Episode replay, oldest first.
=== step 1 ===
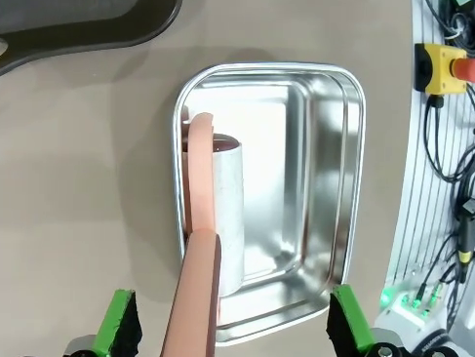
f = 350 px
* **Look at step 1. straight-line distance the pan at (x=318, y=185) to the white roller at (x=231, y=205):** 9.1 cm.
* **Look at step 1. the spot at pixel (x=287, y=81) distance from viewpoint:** 24.8 cm.
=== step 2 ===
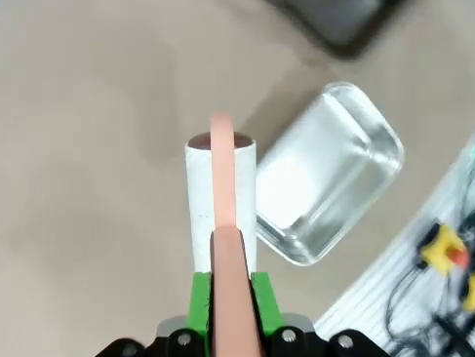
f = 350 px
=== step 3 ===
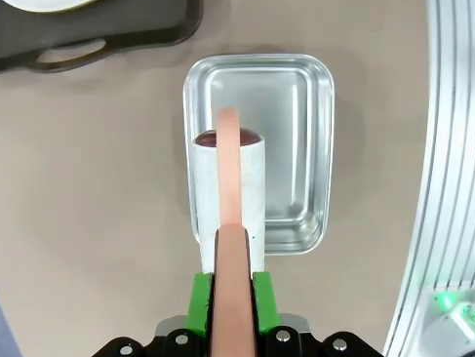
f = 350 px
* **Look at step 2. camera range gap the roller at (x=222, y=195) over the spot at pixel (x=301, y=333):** 7.4 cm.
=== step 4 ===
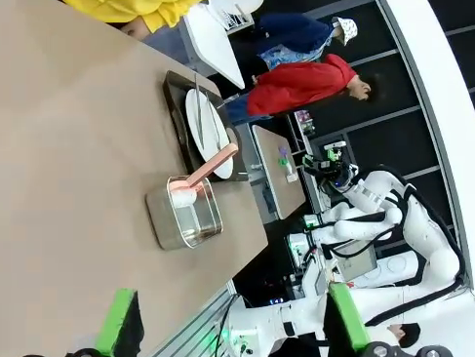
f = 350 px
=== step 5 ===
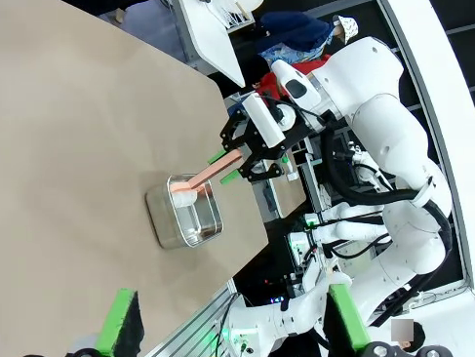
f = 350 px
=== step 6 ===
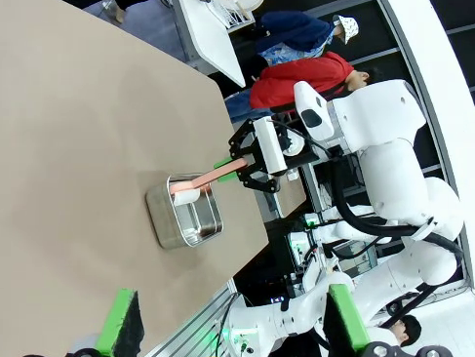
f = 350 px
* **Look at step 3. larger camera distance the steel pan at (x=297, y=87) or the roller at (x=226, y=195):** The steel pan.
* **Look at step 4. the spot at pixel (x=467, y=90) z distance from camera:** 364.8 cm.
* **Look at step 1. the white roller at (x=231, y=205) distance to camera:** 21.0 cm.
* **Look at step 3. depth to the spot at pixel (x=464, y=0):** 41.9 cm.
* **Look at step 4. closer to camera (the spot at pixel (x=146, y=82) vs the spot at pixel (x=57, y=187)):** The spot at pixel (x=57, y=187).
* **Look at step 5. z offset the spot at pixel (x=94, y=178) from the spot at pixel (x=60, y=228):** 9.2 cm.
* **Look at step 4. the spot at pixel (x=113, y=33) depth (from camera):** 65.3 cm.
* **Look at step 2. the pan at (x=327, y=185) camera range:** 42.8 cm.
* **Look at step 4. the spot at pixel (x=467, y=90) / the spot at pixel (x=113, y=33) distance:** 437.5 cm.
